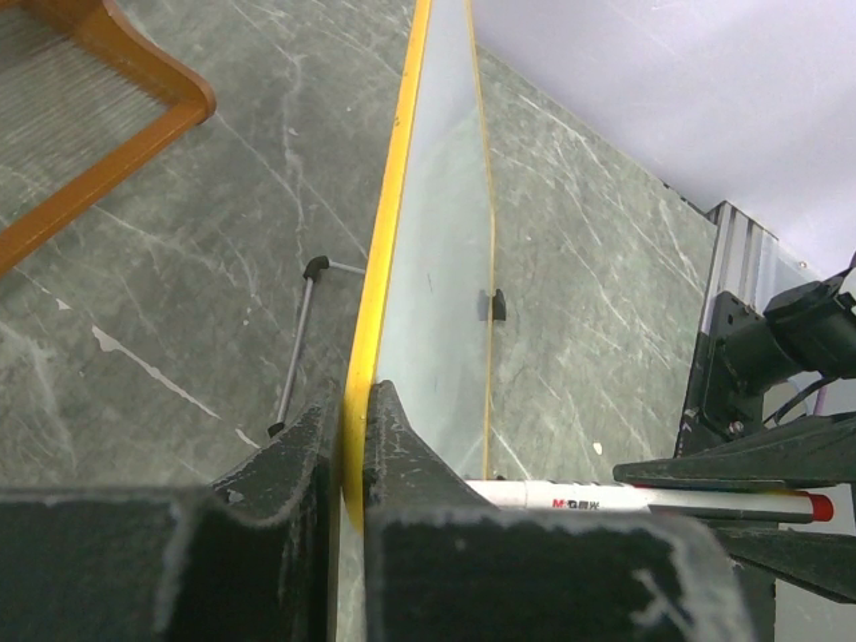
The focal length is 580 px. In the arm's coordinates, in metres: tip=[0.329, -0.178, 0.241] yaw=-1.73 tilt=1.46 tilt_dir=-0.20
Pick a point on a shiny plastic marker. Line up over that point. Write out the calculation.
Shiny plastic marker: at (793, 507)
Where the gripper would land: (227, 556)
Gap right in the picture ≈ 0.140 m
Gap up in the picture ≈ -0.017 m (as if seen from straight overhead; perspective puts the point's pixel above the landing spot)
Picture right, in the arm's axes = (cos(yaw), sin(yaw)) = (cos(-1.73), sin(-1.73)) = (-0.159, -0.987)
Picture up, in the arm's axes = (-sin(yaw), cos(yaw)) = (0.987, -0.159)
Move = gap right · picture right + gap up · picture up = 0.140 · (-0.159, -0.987) + (-0.017) · (0.987, -0.159) = (-0.039, -0.135) m
New position = tip + move = (0.329, -0.178) + (-0.039, -0.135) = (0.290, -0.313) m
Distance to move = √((-0.039)² + (-0.135)²) = 0.141 m
Already lined up (within 0.02 m)? 0.141 ≥ 0.02, so no
